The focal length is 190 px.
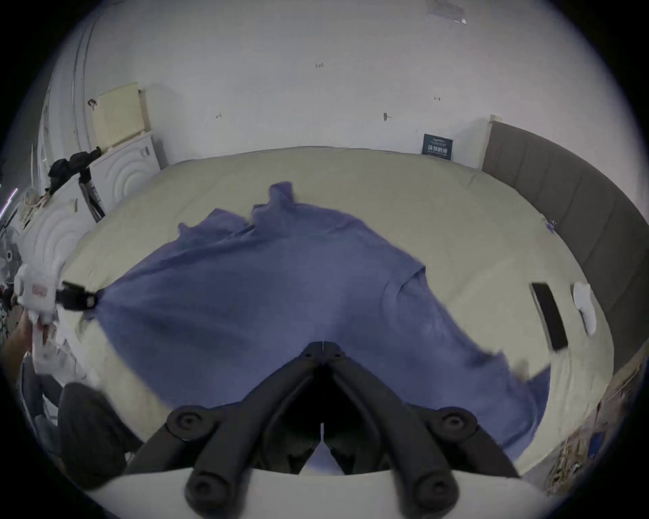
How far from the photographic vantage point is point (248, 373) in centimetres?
16.6

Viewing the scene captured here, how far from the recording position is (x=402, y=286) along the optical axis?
0.795 feet

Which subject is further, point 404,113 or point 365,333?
point 404,113

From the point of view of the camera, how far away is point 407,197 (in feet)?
1.403

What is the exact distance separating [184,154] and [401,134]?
1.469 m

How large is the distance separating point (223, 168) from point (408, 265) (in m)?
0.828

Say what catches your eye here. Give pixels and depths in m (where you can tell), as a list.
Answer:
- grey padded headboard [570,217]
- shirt [280,299]: 0.232 m

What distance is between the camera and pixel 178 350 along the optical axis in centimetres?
17.2

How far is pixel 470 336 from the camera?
0.184 meters

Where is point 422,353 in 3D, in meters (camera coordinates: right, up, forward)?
(0.109, -0.104, 0.180)

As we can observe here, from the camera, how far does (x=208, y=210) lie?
410 millimetres

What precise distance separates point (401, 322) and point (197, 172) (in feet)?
3.305

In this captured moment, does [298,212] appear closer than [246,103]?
Yes

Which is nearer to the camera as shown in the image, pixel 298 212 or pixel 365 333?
pixel 365 333

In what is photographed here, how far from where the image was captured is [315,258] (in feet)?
0.914

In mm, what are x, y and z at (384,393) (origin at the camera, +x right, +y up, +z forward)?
(23, -51, 60)

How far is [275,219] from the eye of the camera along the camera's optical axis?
12.86 inches

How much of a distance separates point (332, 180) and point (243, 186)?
10.13 inches
